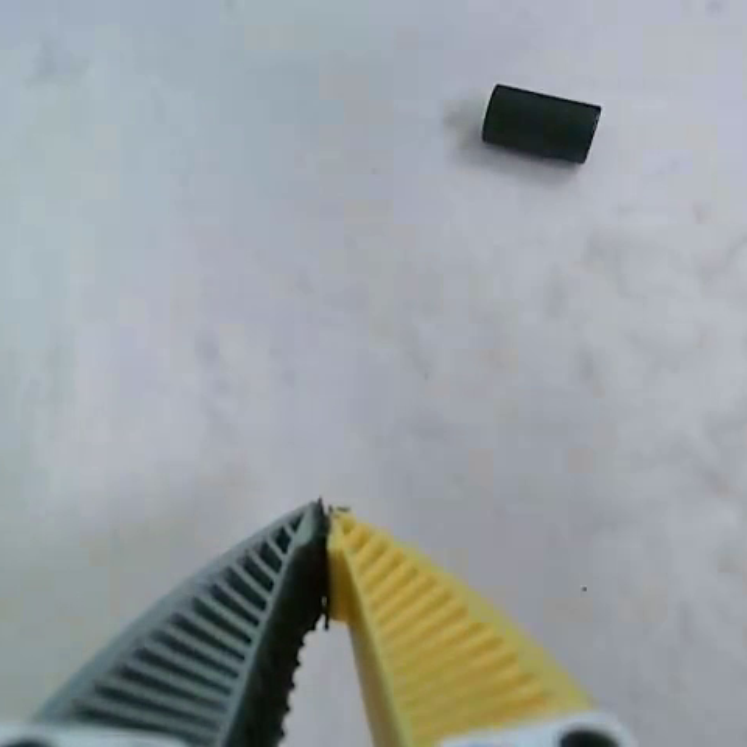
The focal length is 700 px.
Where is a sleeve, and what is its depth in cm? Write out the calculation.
Pixel: (542, 122)
Edge pixels: (484, 114), (593, 137)
Span in pixels = sqrt((593 - 484)^2 + (137 - 114)^2) = 111 px
Actual span ≈ 3.3 cm
Depth = focal length * actual span / span in pixels = 700 * 3.3 / 111 = 20.8 cm
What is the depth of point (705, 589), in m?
0.162
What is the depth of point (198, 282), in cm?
20.3
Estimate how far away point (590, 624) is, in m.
0.160
